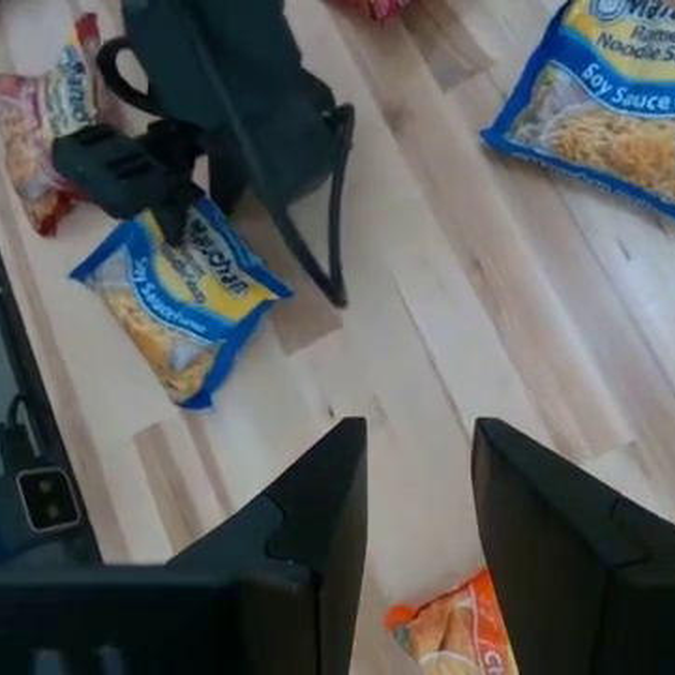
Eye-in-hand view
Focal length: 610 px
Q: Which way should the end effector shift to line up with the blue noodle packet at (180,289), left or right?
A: Left
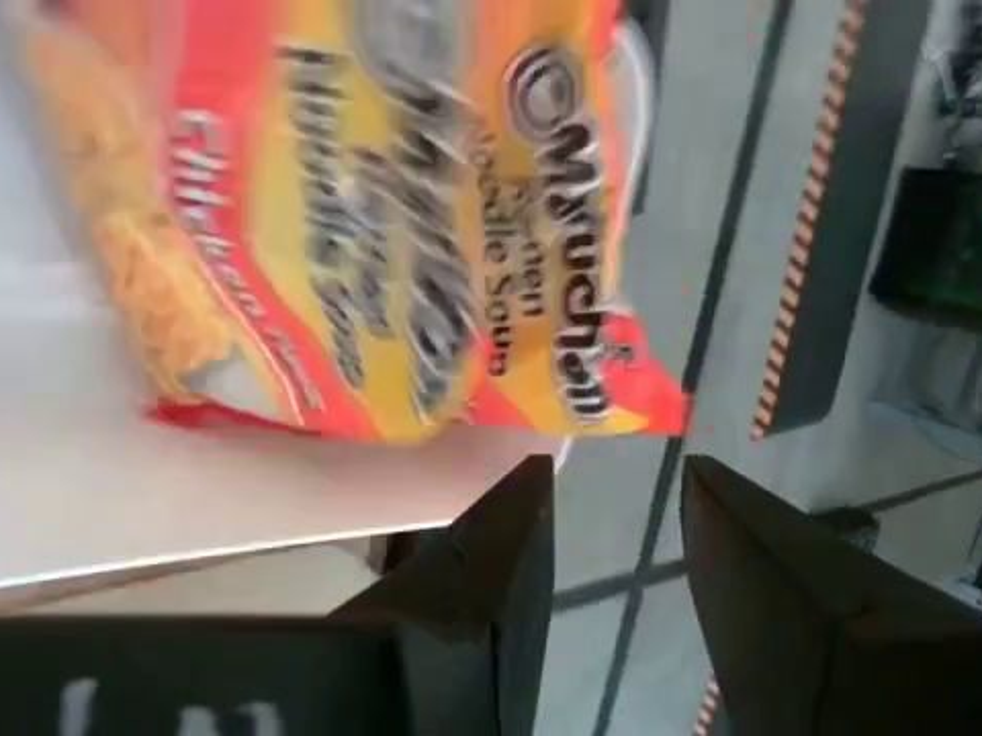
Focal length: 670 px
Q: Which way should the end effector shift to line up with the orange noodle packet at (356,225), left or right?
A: Left
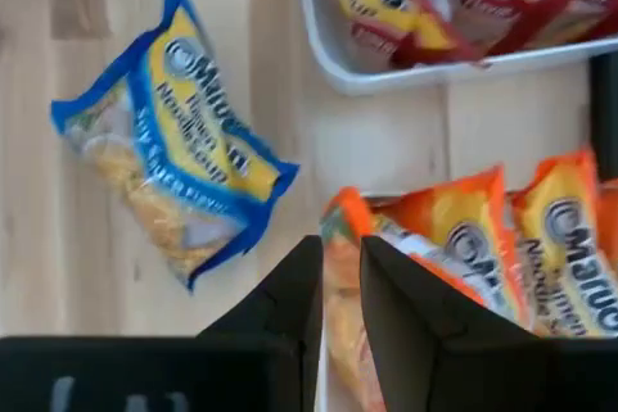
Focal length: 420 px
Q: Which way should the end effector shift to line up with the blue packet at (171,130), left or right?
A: Left
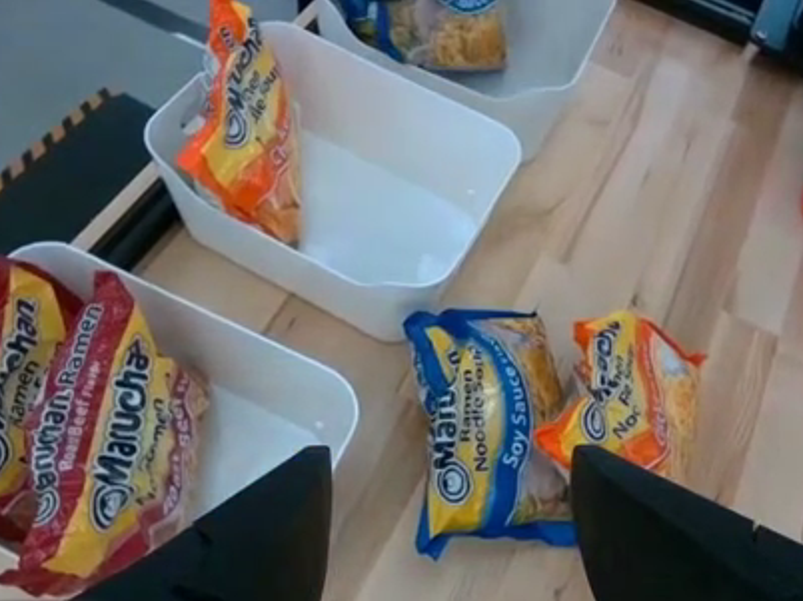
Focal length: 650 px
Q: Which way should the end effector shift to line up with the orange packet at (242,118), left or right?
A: Left
